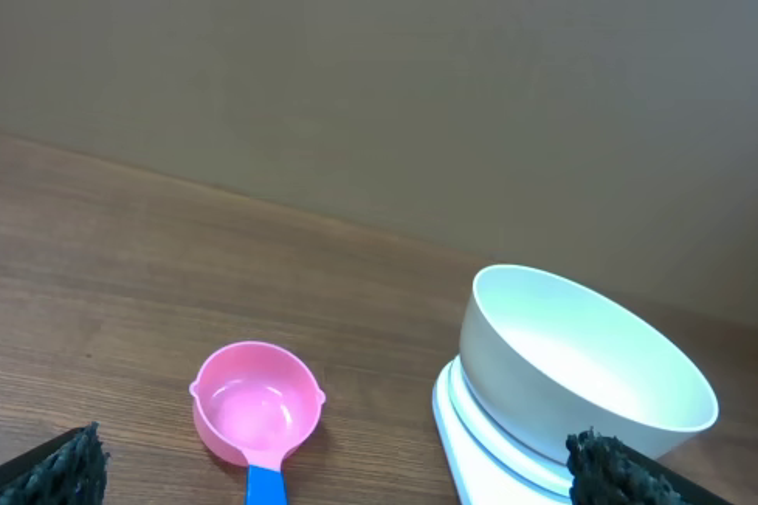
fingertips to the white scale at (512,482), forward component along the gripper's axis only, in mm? 151 millimetres
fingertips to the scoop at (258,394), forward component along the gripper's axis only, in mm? 188 millimetres
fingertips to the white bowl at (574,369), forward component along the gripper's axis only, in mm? 260 millimetres
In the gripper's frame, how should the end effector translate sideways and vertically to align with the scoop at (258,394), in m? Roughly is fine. left 0.06 metres, down 0.14 metres
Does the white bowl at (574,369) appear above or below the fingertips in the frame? above
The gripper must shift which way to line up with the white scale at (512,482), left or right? right
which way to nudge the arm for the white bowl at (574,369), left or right right
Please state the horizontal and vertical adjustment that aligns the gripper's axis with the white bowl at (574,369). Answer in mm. right 180 millimetres, down 170 millimetres
